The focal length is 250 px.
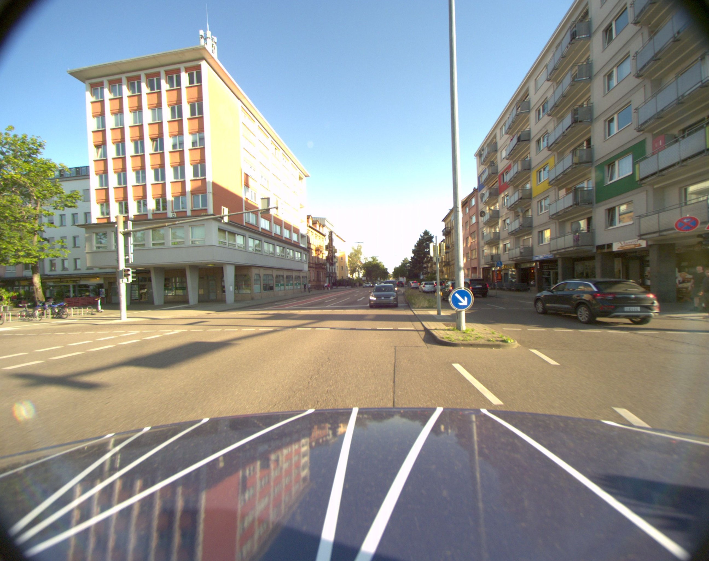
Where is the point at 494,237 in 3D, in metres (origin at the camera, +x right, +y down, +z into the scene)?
(17.65, -5.86, 31.61)

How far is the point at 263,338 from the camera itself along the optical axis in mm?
8098

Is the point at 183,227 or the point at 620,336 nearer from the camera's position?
the point at 620,336

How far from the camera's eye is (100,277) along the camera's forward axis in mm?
32012

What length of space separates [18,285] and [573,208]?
64.0 meters

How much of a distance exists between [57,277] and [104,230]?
1865 cm

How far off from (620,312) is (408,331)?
6277 mm

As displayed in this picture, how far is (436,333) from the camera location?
790cm

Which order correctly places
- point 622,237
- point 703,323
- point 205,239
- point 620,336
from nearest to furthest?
point 620,336 < point 703,323 < point 622,237 < point 205,239

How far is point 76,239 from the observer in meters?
33.1

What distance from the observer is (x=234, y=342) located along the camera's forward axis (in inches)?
298

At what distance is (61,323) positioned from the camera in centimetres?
1527

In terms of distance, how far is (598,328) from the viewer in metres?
8.00

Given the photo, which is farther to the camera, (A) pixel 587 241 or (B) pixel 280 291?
(B) pixel 280 291

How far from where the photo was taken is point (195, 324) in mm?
12453

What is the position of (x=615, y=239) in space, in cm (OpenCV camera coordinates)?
(1587, -265, 1522)

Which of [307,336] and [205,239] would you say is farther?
[205,239]

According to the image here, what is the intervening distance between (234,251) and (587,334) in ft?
87.1

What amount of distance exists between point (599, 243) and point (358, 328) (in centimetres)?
1789

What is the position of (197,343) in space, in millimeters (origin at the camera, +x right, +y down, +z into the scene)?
(-4869, 1847, 7661)

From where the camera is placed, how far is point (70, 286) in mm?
29046

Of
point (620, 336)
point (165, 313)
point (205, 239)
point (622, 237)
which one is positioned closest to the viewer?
point (620, 336)

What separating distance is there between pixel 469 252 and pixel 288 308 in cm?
3783
